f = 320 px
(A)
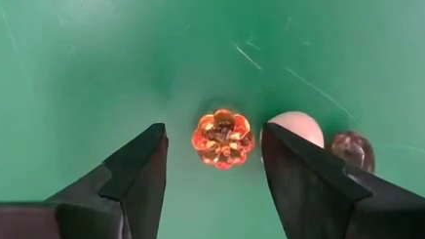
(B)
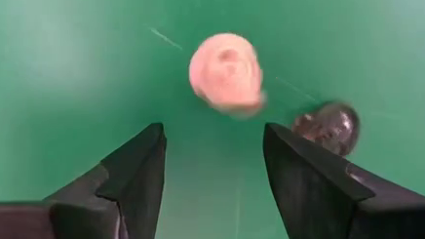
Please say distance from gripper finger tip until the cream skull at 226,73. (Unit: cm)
2.5 centimetres
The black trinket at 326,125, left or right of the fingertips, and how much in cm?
4.3 centimetres to the right
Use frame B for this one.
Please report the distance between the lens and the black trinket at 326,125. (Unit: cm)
11.8 centimetres
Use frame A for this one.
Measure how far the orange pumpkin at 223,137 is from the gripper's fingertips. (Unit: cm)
1.5 centimetres
